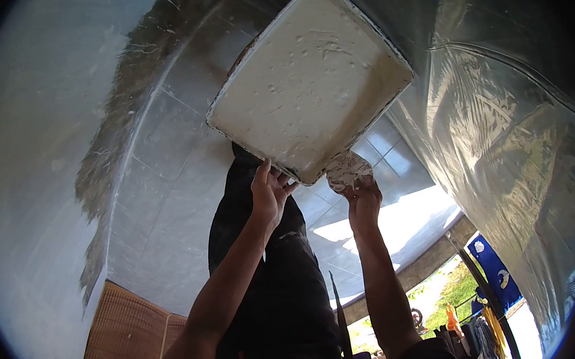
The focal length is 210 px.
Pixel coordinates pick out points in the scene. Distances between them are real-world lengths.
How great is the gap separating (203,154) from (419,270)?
6.914ft

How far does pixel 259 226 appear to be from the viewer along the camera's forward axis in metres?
0.352

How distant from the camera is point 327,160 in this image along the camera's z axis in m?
0.458

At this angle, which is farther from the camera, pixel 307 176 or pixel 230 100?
pixel 307 176

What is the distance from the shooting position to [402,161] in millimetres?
1095

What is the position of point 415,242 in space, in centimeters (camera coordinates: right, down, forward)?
(116.3, 56.9, 154.9)

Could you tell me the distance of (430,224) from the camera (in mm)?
1522

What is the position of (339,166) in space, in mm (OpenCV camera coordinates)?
(112, -29, 438)

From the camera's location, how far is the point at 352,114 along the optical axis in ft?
1.359

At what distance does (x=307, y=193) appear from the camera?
3.754 ft

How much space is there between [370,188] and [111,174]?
3.546ft

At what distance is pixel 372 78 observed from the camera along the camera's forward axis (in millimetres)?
384

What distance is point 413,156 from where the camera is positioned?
1.076 metres

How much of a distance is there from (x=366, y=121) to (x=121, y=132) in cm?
87.4

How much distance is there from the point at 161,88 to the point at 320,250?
1392 millimetres

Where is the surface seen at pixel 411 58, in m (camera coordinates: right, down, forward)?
(0.241, -0.232, 0.293)

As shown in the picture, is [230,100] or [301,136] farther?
[301,136]

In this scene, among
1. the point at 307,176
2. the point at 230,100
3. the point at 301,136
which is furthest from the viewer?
the point at 307,176

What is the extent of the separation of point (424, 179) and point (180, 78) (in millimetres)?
1499

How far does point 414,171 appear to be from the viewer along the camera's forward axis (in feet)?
3.704

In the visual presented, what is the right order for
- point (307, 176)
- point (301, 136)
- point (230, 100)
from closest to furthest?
point (230, 100)
point (301, 136)
point (307, 176)

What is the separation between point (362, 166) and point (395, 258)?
5.416 feet
